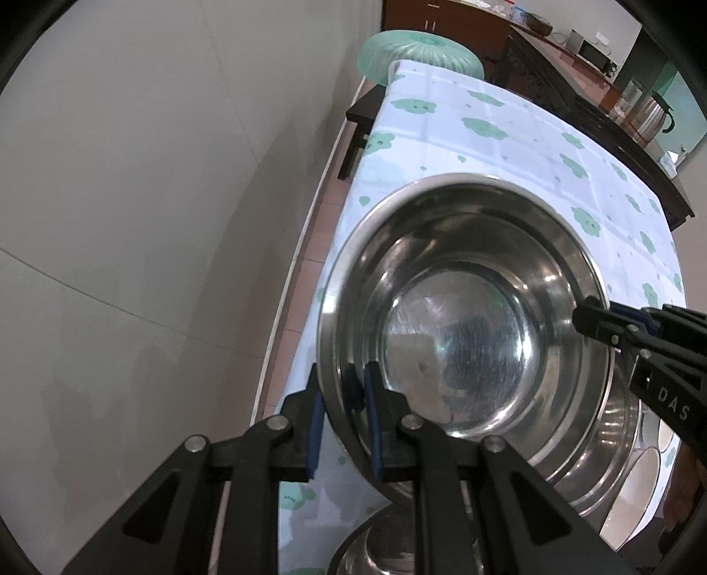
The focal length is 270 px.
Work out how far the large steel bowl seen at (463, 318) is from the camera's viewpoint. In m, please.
about 0.163 m
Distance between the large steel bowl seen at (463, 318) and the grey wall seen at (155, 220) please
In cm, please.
about 37.2 cm
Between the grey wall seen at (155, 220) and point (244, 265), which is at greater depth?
point (244, 265)
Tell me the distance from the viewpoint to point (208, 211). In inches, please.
about 15.7 in
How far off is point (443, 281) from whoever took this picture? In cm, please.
about 16.5 cm
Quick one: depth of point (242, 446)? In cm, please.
about 6.5 cm
